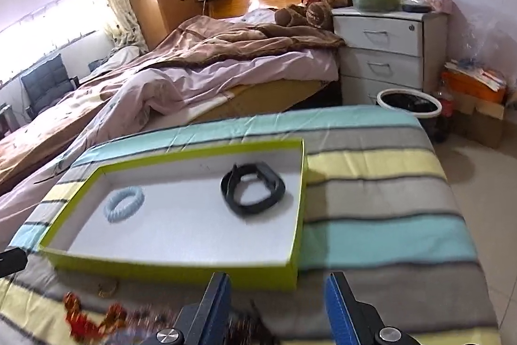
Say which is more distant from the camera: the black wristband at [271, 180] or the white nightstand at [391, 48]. Measured from the camera, the farther of the black wristband at [271, 180] and the white nightstand at [391, 48] is the white nightstand.
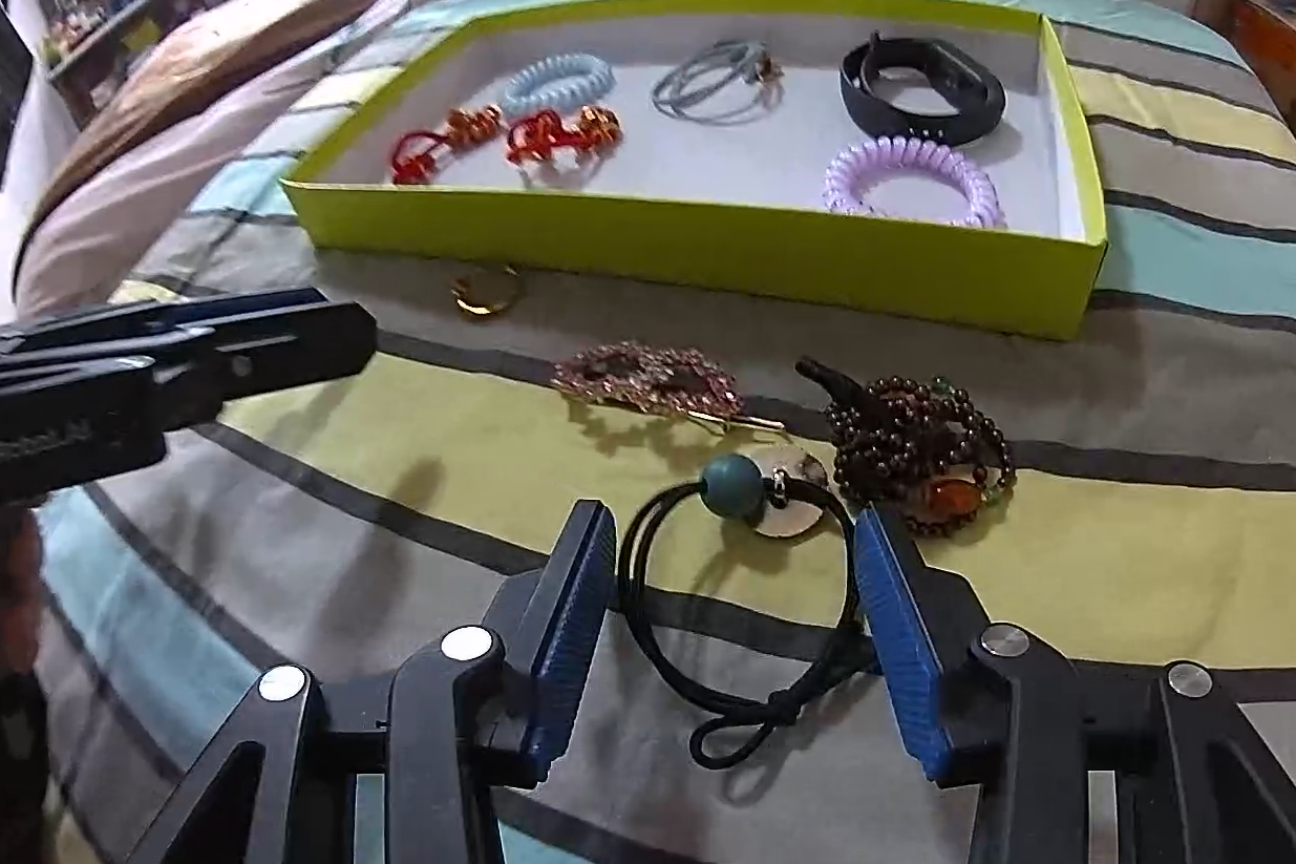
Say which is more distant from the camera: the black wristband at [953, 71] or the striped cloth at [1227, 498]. Measured from the camera, the farther of the black wristband at [953, 71] and the striped cloth at [1227, 498] is the black wristband.
